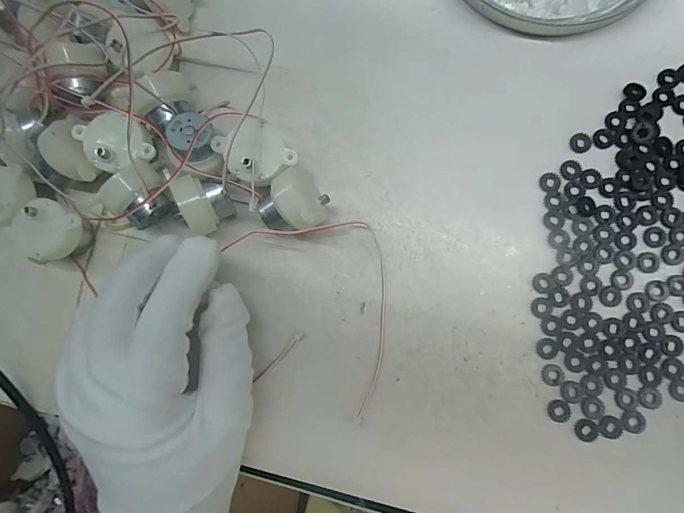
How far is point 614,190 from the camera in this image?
20.0 centimetres

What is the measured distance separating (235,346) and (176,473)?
57 millimetres

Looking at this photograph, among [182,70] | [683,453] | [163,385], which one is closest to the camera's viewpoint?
[163,385]

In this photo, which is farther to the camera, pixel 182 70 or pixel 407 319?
pixel 182 70

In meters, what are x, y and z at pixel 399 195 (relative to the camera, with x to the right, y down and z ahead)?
(0.032, -0.034, 0.214)

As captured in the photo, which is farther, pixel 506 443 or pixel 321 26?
pixel 321 26

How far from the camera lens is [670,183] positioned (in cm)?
19.8

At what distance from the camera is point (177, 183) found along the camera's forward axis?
0.194 meters

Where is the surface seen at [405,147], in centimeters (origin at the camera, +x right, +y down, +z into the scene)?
(3.6, -6.2, 21.6)

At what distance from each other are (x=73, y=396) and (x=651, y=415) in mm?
272

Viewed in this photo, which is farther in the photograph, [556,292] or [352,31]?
[352,31]

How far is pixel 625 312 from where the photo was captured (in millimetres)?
196

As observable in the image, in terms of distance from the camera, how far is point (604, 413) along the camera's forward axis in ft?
0.623

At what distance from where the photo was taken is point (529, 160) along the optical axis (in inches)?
8.13

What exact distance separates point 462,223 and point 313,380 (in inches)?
4.61

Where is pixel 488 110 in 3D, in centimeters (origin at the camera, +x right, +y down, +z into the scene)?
(8.0, -8.0, 21.1)

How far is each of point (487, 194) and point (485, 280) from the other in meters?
0.047

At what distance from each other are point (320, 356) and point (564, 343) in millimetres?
126

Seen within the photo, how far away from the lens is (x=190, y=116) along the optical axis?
20.3 cm

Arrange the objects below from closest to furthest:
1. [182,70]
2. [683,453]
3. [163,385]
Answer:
[163,385]
[683,453]
[182,70]

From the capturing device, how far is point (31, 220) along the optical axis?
8.06 inches

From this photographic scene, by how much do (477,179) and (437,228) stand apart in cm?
3.4

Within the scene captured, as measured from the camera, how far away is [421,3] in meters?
0.220
